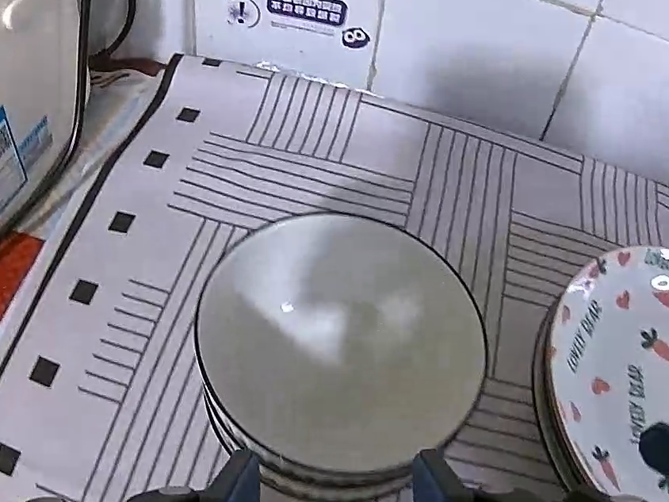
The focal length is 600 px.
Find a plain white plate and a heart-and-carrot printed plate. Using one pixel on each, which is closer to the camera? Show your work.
Plain white plate: pixel (338, 339), depth ≈ 25.6 cm
Heart-and-carrot printed plate: pixel (655, 339), depth ≈ 33.7 cm
Depths: 25.6 < 33.7
Answer: plain white plate
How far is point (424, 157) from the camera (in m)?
0.426
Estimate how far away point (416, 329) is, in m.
0.256
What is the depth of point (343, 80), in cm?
45.9
